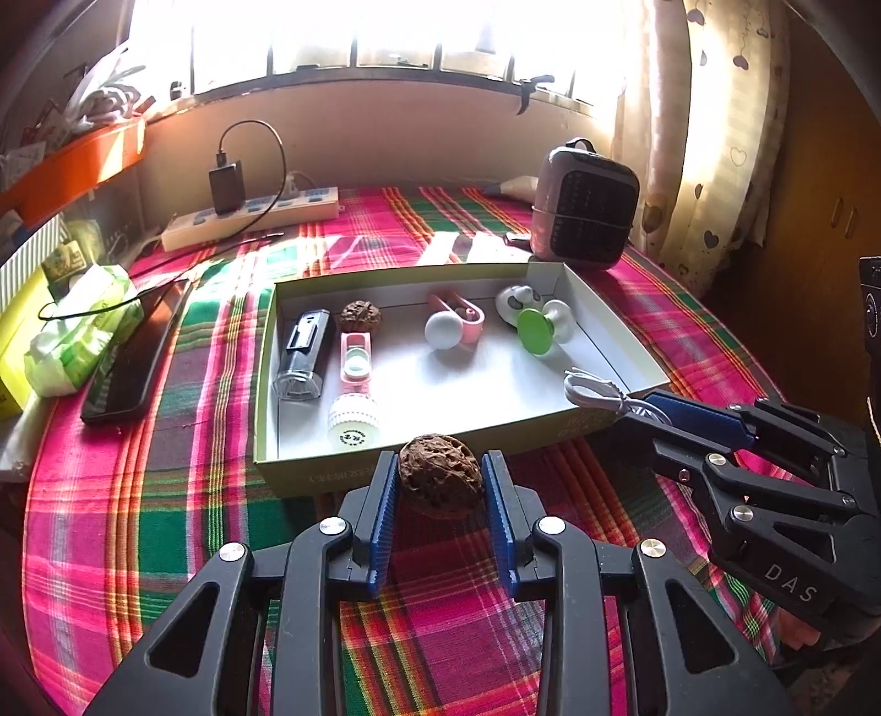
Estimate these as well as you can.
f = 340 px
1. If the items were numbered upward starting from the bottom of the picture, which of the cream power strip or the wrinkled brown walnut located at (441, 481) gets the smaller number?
the wrinkled brown walnut
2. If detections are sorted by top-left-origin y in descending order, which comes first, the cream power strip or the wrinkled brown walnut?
the wrinkled brown walnut
